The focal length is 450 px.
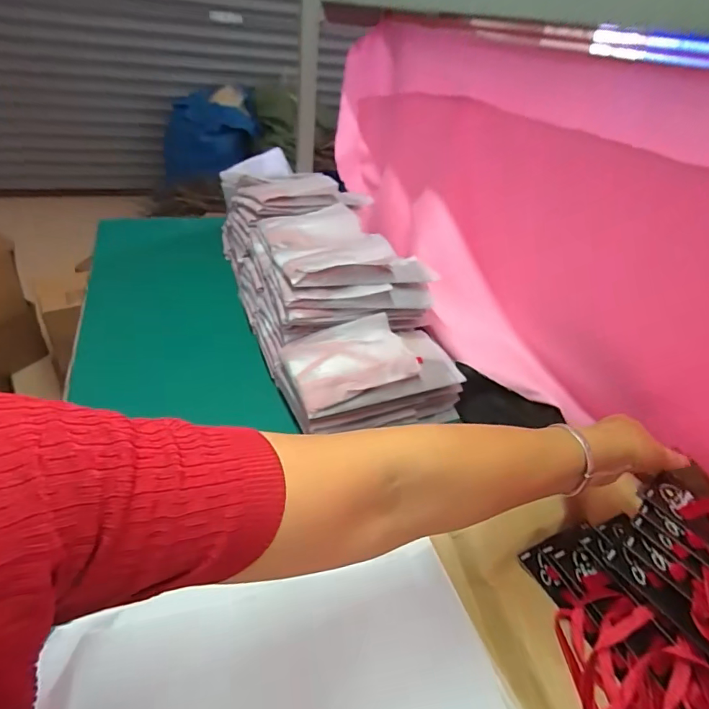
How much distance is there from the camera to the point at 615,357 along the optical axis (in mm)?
572

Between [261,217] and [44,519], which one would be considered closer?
[44,519]

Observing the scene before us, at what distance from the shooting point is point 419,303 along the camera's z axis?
61.3cm

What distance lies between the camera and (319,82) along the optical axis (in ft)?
2.883

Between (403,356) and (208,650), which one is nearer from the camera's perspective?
(208,650)

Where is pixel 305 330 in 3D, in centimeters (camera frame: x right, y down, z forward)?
(-6.4, -3.2, 59.3)

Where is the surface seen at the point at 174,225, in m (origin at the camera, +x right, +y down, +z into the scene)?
(-0.399, -0.286, 0.997)

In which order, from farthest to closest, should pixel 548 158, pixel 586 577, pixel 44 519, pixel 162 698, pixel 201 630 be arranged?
pixel 548 158 → pixel 586 577 → pixel 201 630 → pixel 162 698 → pixel 44 519

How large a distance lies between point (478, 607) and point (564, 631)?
0.071 metres

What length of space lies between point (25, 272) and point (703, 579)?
1.926m

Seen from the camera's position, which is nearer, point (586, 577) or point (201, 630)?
point (201, 630)

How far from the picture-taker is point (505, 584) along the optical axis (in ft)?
1.360

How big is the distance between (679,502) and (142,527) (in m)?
0.452

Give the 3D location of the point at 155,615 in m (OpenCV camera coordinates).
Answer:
(-0.162, 0.213, 0.366)

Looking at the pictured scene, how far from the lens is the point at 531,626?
0.386 metres

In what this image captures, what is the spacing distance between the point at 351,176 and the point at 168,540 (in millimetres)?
934

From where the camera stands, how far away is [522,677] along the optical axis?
1.185 ft

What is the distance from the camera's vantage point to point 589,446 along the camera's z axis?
0.362 m

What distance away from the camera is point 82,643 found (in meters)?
0.337

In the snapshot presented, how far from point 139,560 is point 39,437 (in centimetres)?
6.5

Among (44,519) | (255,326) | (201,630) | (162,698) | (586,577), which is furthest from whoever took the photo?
(255,326)

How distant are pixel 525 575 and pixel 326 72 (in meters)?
0.883

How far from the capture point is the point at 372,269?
1.937 ft
